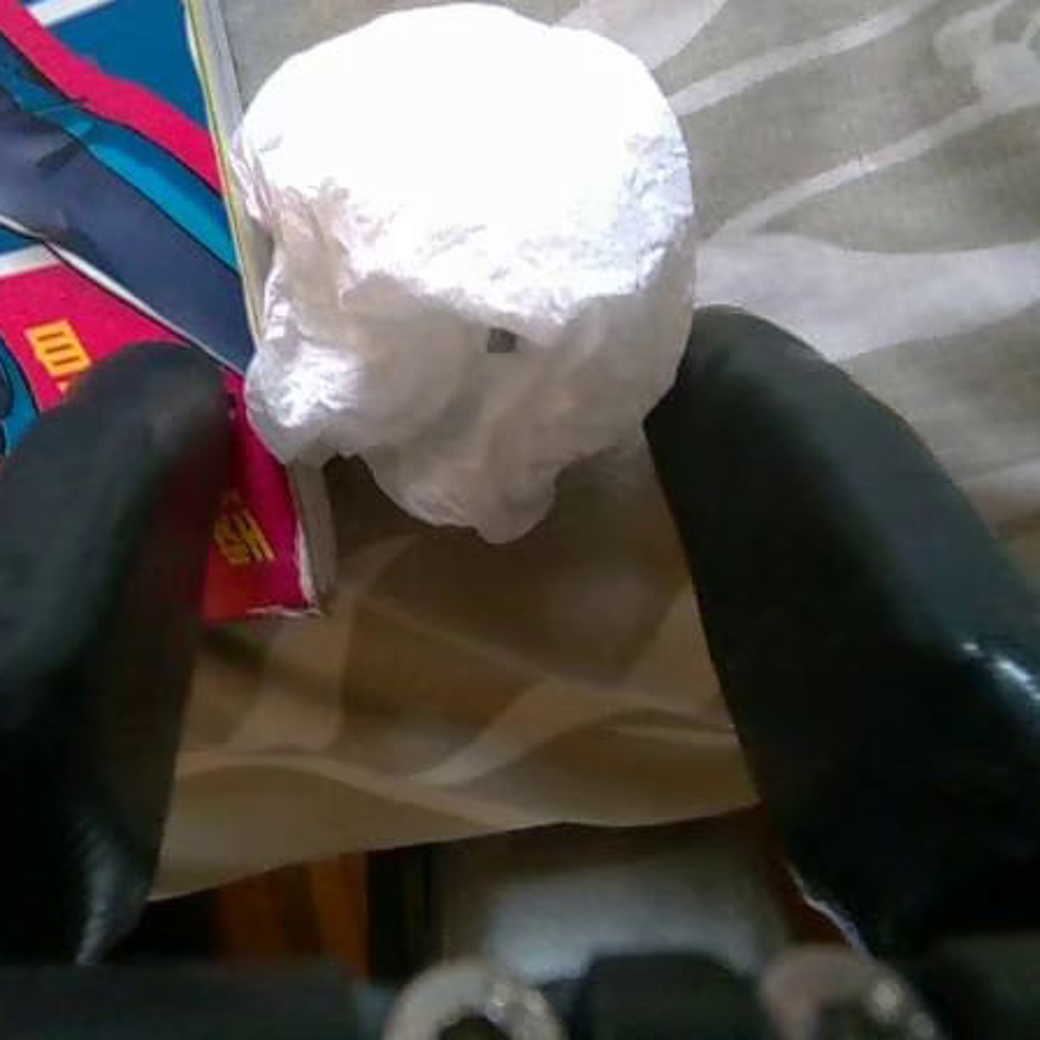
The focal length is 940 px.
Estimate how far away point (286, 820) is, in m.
0.140
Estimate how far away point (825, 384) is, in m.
0.078
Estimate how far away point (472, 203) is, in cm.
7.6
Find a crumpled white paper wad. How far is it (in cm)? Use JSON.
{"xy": [470, 249], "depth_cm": 7.5}
